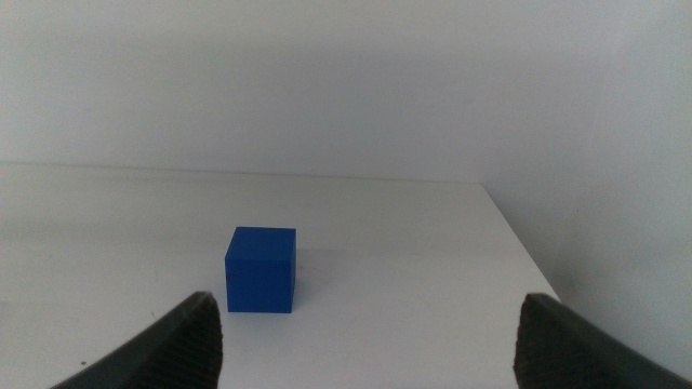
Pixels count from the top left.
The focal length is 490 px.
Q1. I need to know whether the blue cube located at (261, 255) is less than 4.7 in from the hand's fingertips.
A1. No.

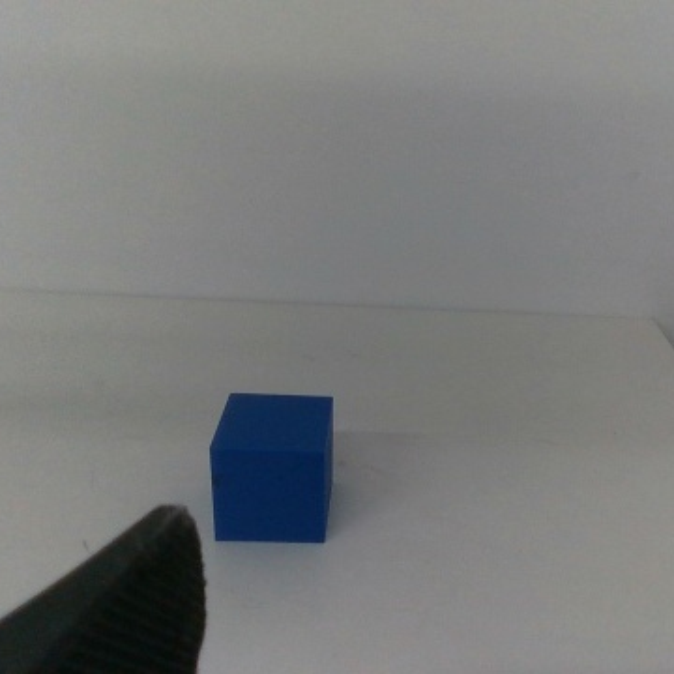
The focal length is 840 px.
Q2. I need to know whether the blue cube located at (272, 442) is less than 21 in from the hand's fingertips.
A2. Yes.

